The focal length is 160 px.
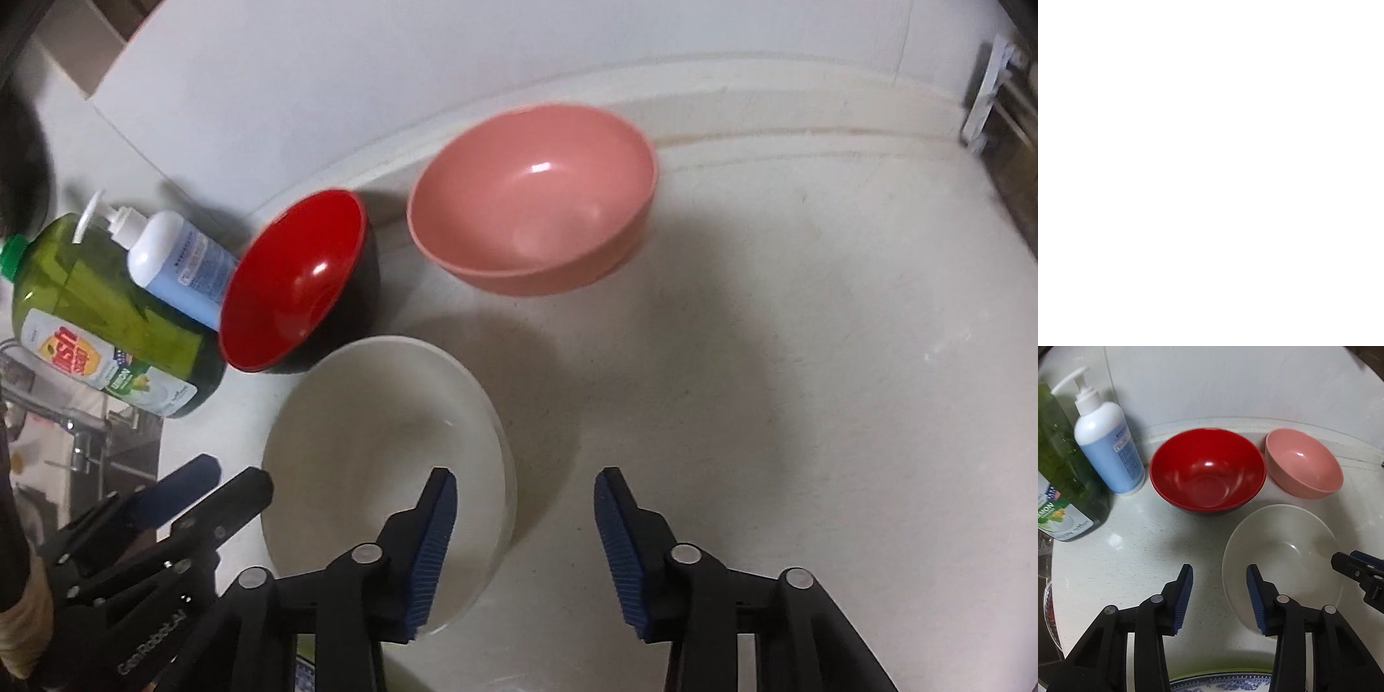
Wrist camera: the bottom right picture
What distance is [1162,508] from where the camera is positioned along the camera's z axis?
0.206 meters

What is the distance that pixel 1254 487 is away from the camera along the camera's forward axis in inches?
6.18

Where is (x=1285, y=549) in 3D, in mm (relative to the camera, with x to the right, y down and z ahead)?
(91, 37, 184)

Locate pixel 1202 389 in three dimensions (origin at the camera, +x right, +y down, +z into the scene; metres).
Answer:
(-0.013, -0.163, 0.157)

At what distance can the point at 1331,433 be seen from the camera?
0.230 meters

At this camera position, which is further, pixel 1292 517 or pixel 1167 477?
pixel 1167 477

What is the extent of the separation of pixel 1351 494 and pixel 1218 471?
0.268 metres

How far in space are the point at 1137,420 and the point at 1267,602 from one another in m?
0.243

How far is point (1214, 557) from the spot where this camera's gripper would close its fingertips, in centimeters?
5.2

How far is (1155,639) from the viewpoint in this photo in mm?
50

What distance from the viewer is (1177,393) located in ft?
0.512

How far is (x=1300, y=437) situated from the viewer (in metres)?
0.215

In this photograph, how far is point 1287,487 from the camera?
0.640 feet

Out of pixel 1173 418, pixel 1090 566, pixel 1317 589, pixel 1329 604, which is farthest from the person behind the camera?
pixel 1173 418

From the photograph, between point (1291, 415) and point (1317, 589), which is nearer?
point (1317, 589)

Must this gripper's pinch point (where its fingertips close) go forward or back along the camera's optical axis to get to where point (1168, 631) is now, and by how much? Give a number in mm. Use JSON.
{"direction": "back", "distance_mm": 65}

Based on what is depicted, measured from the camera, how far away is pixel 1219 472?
208 mm

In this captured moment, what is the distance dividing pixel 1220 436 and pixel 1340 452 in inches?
11.81

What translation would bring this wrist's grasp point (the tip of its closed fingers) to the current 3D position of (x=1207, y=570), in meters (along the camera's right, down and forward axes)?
(-0.011, 0.015, 0.045)

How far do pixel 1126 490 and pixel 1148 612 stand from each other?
0.180 m

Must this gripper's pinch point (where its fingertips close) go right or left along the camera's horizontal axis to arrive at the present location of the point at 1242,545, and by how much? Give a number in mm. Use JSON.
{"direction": "right", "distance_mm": 23}

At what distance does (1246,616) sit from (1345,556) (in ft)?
0.334

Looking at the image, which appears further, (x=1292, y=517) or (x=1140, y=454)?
(x=1140, y=454)

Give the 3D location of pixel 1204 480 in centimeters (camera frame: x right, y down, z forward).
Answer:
(-0.8, -5.0, 20.7)

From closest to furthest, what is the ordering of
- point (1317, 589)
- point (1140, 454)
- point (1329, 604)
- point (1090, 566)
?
1. point (1329, 604)
2. point (1317, 589)
3. point (1090, 566)
4. point (1140, 454)

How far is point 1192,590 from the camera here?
0.538 feet

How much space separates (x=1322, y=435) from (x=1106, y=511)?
15.30 inches
